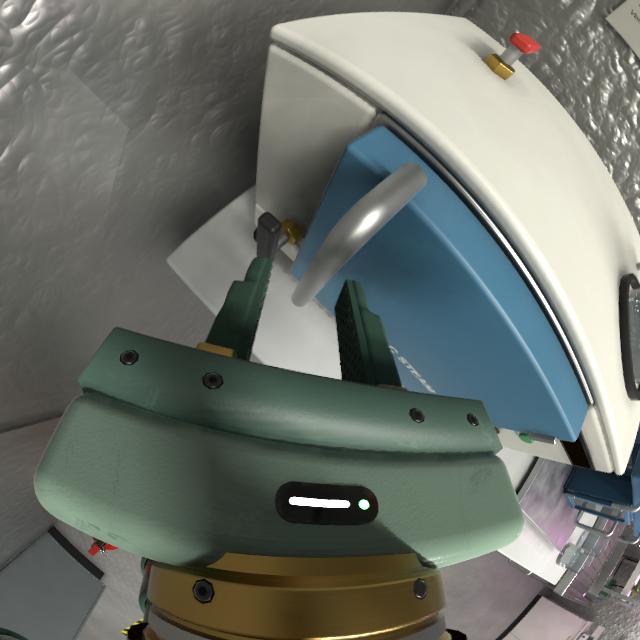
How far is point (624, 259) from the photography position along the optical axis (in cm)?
14.3

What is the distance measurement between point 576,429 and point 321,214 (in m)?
0.21

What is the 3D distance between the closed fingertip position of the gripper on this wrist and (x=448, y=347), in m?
0.10

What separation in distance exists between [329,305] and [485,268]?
6.64 inches

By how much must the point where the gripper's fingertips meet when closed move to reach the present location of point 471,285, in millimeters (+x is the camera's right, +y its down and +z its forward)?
(73, 4, -42)

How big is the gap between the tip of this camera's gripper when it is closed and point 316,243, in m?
0.05

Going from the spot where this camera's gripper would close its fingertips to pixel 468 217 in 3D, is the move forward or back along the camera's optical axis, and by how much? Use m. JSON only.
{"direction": "back", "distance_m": 0.043}

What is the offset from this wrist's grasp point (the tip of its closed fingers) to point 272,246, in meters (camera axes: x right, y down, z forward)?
(-0.030, -0.039, 0.065)

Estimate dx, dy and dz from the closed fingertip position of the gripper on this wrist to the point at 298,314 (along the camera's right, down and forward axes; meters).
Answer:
(-0.018, 0.013, 0.187)

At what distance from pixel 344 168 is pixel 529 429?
0.20 m

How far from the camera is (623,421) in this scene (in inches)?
4.52

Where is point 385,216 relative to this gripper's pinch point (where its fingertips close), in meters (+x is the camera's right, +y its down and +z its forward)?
(0.028, -0.012, -0.072)

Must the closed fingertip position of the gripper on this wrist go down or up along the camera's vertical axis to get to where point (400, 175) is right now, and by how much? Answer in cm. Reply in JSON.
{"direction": "up", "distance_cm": 2.8}

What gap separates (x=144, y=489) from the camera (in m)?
0.03

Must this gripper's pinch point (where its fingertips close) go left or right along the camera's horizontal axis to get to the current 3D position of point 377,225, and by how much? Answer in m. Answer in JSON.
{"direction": "right", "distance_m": 0.025}

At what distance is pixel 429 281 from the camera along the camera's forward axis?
0.426 feet

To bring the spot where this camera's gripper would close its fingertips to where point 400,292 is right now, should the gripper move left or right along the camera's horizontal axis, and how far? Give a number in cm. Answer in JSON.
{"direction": "right", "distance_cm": 5.4}

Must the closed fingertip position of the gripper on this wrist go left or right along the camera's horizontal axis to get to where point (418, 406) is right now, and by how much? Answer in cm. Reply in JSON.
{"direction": "right", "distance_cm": 3.4}

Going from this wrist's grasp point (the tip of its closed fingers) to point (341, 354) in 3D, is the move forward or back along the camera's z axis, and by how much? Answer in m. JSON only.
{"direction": "back", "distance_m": 0.028}

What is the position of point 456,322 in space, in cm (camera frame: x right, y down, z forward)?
(7.2, 0.1, 13.7)
